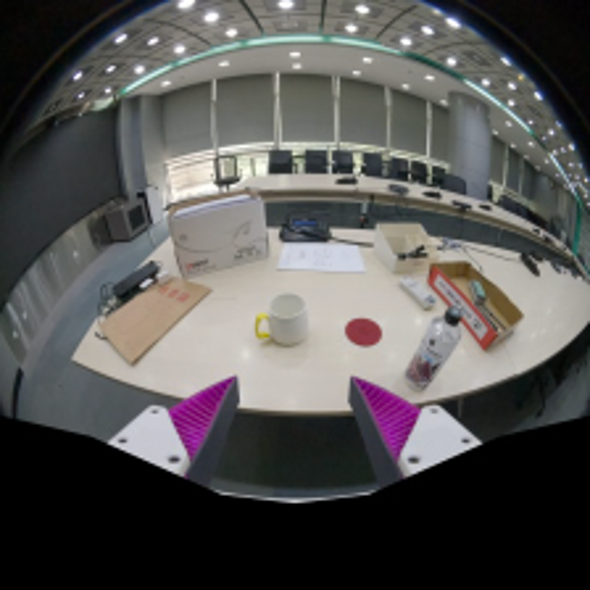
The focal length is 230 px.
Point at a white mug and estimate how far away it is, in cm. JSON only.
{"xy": [280, 320], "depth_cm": 46.2}
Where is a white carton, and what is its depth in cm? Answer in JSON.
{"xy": [230, 230], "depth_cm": 70.1}
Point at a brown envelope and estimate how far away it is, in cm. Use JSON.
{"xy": [133, 327], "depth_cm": 53.2}
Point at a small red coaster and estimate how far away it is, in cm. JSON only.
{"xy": [364, 333], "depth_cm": 52.9}
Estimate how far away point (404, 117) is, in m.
3.859
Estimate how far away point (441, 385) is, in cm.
39.2
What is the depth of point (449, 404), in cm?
105.1
